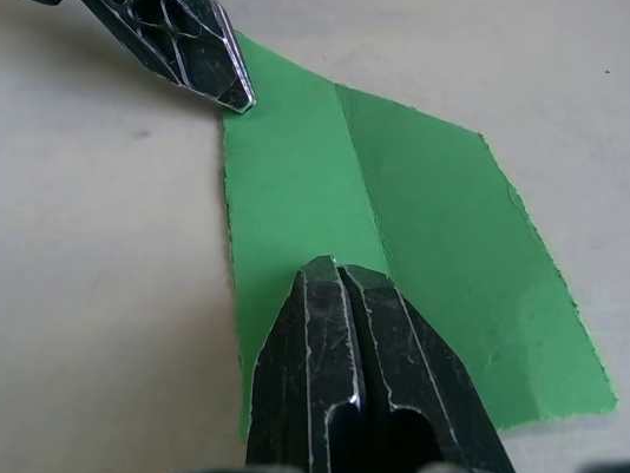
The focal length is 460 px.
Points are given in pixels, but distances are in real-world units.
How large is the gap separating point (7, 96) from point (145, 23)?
48 millimetres

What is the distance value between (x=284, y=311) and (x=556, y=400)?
0.064m

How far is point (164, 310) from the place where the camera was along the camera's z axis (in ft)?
0.327

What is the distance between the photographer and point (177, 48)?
12.2 cm

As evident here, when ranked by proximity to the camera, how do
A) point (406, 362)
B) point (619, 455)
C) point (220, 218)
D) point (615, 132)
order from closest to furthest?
point (406, 362), point (619, 455), point (220, 218), point (615, 132)

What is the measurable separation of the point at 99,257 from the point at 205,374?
3.8 centimetres

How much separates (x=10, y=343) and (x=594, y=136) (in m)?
0.170

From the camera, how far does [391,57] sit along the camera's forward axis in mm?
161

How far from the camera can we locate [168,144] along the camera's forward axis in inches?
5.05

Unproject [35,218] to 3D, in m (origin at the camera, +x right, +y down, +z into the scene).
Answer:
(-0.067, -0.004, 0.109)

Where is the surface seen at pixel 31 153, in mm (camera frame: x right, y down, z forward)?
(-75, -22, 119)

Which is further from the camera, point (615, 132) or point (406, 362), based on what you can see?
point (615, 132)

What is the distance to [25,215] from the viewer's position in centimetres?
10.8

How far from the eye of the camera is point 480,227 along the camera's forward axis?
0.124m

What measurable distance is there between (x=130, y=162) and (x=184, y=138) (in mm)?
17

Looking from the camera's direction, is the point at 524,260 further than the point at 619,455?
Yes

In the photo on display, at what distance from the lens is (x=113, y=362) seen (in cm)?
9.3

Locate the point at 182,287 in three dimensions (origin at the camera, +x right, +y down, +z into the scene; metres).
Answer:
(-0.030, 0.011, 0.104)

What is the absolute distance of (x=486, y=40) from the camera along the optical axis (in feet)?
0.581

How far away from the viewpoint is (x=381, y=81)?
0.152m

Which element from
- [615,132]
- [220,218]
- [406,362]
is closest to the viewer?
[406,362]

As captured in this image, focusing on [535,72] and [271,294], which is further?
[535,72]
